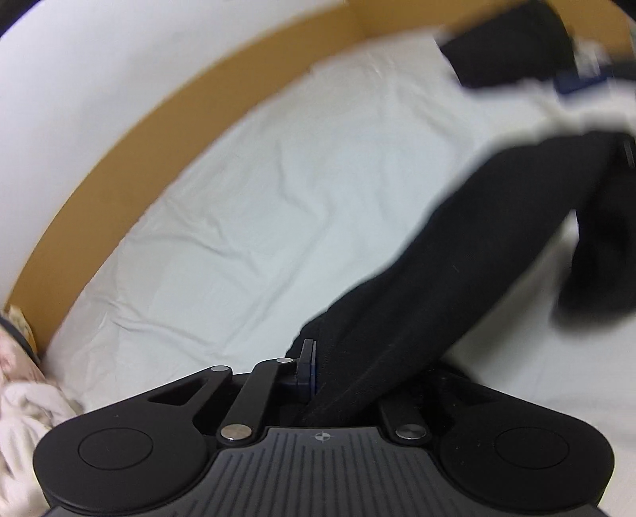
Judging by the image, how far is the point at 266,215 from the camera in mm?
441

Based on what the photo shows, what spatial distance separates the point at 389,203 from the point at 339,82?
0.528m

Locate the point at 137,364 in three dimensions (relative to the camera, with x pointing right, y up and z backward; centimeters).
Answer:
(-27.3, -13.8, -36.5)

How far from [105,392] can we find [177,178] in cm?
61.7

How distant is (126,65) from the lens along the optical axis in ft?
1.780

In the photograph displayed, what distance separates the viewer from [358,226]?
1.124 feet

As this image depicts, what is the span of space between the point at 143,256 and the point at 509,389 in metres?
0.670

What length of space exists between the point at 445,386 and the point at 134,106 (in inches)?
36.26

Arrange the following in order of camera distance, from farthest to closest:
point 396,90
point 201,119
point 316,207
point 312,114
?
point 201,119, point 312,114, point 396,90, point 316,207

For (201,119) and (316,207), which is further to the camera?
(201,119)

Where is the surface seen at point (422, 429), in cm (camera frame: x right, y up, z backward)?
(2.4, -3.7, -6.0)

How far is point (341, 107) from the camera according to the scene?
556mm

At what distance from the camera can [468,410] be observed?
0.064m

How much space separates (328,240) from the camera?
352 millimetres

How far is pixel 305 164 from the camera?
0.479 metres

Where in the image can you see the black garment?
(456, 254)

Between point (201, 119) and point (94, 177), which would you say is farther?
point (201, 119)

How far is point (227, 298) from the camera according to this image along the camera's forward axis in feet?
1.199
